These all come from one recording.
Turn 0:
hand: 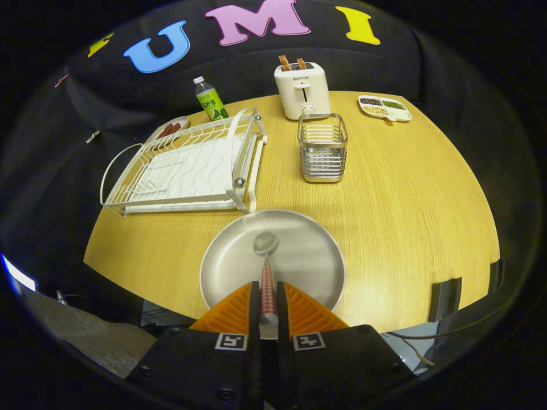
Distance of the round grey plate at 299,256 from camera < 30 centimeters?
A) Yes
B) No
A
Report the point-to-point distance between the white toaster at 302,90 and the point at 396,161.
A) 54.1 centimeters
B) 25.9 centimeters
B
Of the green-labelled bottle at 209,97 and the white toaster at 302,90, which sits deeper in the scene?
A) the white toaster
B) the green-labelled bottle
B
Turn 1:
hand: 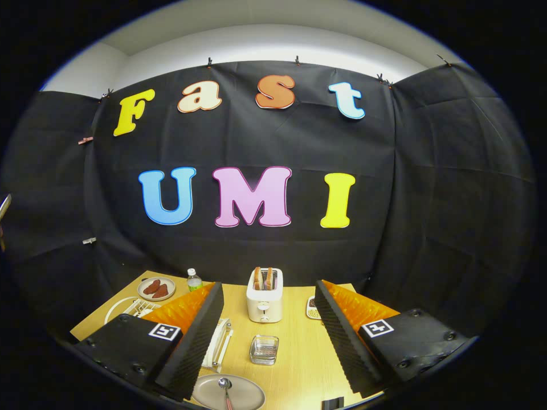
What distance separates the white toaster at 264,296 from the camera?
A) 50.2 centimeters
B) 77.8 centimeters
A
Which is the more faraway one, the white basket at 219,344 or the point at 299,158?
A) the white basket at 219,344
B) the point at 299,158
B
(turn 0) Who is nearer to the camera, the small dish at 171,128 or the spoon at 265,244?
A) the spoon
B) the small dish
A
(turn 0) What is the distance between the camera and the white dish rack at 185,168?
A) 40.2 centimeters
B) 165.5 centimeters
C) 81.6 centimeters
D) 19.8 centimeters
A
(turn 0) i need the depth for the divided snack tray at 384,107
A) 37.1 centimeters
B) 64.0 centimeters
A
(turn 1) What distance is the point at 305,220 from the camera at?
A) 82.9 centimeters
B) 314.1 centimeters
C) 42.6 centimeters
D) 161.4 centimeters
A
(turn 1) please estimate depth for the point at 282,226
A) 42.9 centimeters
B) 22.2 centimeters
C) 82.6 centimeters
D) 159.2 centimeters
C
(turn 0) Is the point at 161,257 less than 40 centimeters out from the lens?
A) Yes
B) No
A
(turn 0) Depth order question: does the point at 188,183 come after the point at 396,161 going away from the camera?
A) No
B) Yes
B
